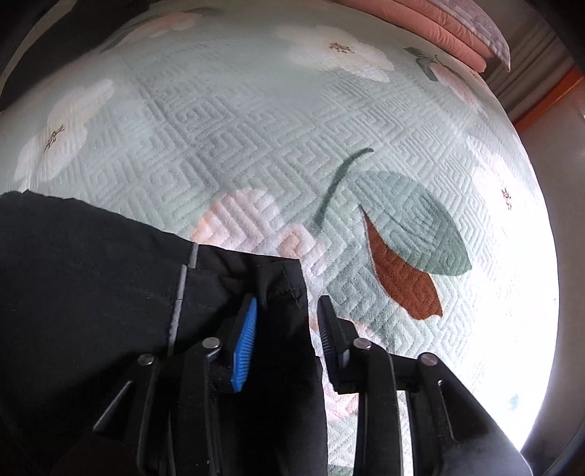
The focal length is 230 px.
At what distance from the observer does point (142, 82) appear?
0.648 ft

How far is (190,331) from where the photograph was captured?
111mm

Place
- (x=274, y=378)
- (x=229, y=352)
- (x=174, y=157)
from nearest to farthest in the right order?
1. (x=229, y=352)
2. (x=274, y=378)
3. (x=174, y=157)

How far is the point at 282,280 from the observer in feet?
0.434

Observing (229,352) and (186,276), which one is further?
(186,276)

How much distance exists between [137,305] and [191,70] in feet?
0.962

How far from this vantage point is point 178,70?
21.0cm

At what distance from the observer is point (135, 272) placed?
0.115 metres

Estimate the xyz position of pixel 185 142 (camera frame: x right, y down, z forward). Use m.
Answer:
(-0.099, -0.094, 0.177)

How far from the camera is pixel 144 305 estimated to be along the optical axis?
0.108 m

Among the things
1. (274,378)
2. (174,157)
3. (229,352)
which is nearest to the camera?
(229,352)

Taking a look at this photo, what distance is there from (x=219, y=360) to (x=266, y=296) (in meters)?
0.060

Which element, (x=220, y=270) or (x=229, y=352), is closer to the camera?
(x=229, y=352)

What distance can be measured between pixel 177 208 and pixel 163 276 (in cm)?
6.1

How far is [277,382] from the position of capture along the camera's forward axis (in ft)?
0.346

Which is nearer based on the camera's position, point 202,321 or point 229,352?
point 229,352

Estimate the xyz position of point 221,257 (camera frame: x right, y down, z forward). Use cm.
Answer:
(-4.5, 0.8, 13.7)

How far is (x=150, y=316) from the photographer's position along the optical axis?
0.106 m

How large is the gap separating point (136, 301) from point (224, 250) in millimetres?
65

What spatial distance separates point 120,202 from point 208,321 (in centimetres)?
13.2

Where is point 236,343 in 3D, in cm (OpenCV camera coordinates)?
(-2.2, 3.8, 8.1)

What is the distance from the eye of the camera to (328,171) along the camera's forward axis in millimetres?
188

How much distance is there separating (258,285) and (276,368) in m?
0.049
